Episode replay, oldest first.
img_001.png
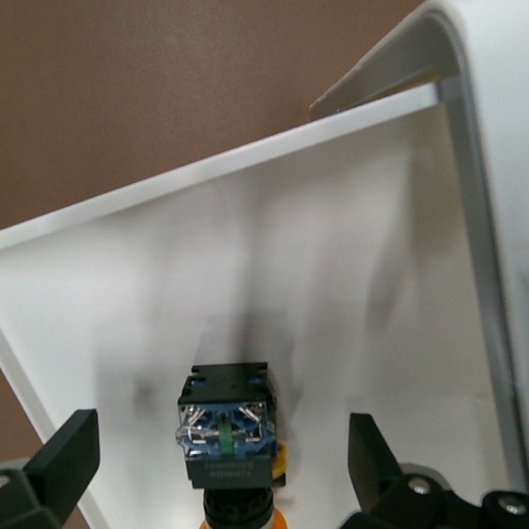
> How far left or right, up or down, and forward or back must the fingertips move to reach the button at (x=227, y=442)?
0.0 centimetres to the right; 0.7 centimetres down; 0.4 centimetres back
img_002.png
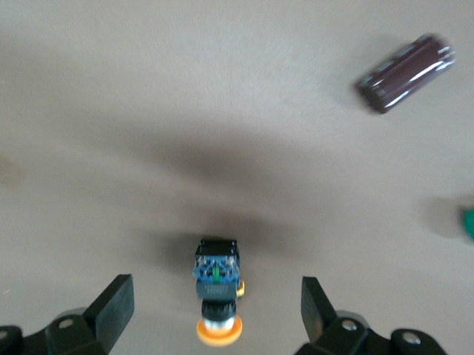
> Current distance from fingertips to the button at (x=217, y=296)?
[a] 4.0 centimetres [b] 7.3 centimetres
b
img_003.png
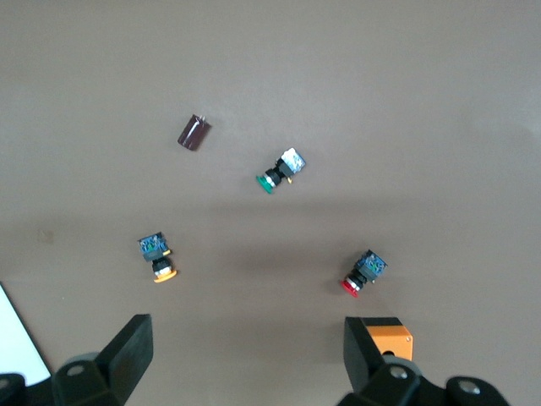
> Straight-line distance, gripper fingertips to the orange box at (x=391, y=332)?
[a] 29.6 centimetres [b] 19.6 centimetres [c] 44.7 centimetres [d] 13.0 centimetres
c
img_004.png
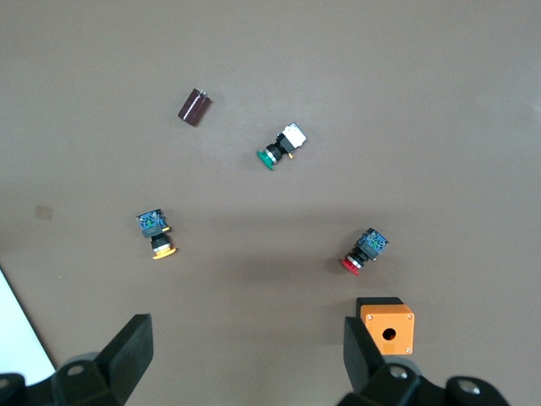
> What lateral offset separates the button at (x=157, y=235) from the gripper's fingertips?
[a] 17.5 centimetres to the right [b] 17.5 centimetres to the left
b
